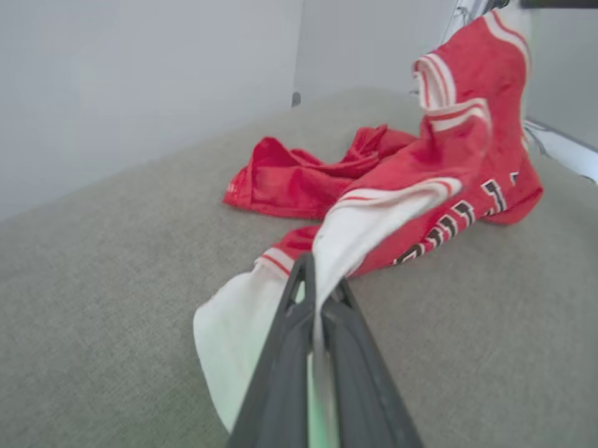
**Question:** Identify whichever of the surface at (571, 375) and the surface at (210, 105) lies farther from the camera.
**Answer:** The surface at (210, 105) is more distant.

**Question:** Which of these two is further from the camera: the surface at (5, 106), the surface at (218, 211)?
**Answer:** The surface at (5, 106), it's more distant.

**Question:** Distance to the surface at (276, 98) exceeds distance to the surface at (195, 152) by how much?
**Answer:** The surface at (276, 98) is 28.7 cm farther back.

